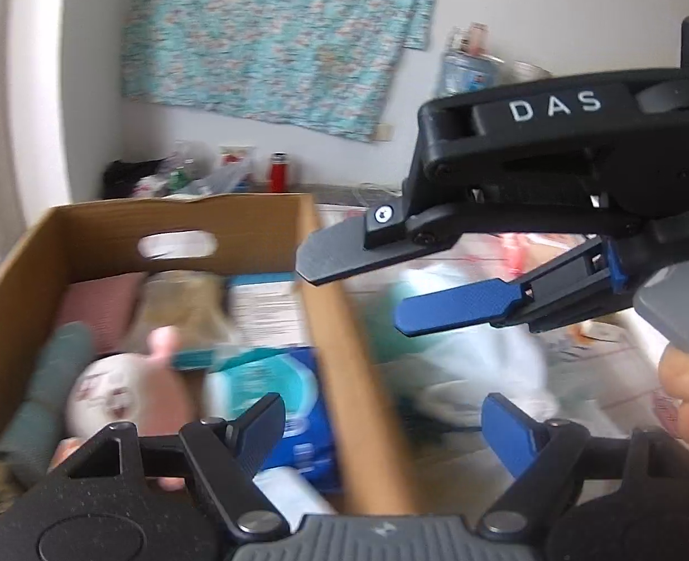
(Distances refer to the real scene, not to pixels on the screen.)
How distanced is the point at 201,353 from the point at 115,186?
161.2cm

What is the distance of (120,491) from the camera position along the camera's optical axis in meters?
0.063

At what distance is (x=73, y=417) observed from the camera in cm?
23.4

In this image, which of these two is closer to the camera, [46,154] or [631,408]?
[631,408]

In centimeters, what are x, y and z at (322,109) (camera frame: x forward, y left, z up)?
(182.1, 11.1, 78.2)

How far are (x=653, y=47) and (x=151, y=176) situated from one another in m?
2.742

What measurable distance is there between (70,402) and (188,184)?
1.567 metres

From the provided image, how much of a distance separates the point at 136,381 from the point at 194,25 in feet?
5.915

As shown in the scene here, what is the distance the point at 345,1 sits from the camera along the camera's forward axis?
1.553 meters

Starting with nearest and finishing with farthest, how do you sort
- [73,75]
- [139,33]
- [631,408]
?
[631,408] → [73,75] → [139,33]

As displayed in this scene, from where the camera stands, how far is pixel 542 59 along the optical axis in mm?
1733

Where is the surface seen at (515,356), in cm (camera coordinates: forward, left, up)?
(26.8, -11.7, -5.2)

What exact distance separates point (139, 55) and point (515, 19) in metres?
1.742

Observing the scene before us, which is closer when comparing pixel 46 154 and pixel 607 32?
pixel 46 154

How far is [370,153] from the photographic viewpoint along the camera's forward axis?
6.470ft

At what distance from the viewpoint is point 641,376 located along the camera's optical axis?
14.74 inches

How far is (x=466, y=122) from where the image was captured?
87 millimetres

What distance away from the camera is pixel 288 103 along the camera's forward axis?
1.784 meters

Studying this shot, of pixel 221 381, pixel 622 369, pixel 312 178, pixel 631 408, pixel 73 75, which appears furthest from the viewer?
pixel 312 178

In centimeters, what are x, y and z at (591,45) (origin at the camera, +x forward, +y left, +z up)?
(168.1, -125.9, 127.5)

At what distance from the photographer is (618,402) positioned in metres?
0.344

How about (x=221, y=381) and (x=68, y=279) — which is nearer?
(x=221, y=381)

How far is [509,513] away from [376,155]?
2031mm
